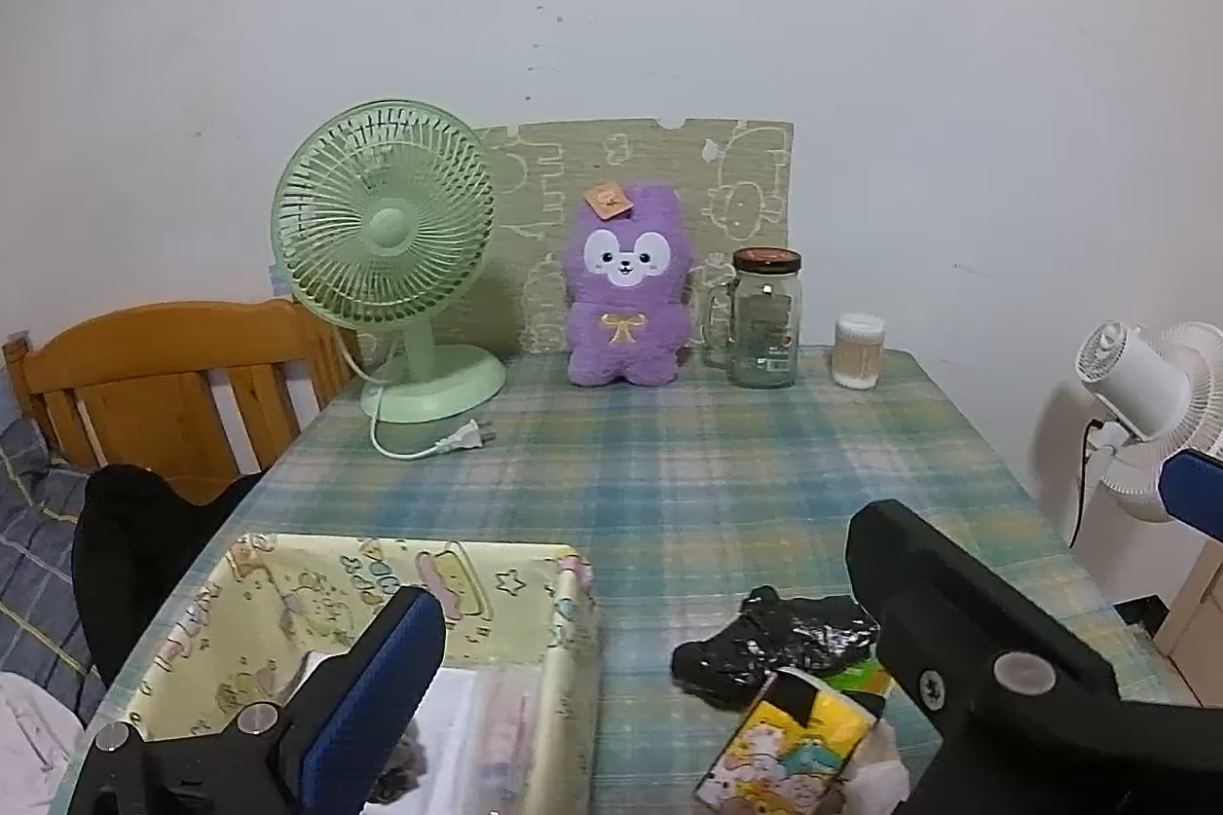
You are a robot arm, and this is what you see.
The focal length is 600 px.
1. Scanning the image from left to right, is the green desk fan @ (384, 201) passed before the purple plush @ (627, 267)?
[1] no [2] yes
[2]
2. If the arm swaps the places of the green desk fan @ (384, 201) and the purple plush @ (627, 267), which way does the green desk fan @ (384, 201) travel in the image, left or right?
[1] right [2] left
[1]
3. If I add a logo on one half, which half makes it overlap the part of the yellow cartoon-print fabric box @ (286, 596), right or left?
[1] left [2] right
[1]
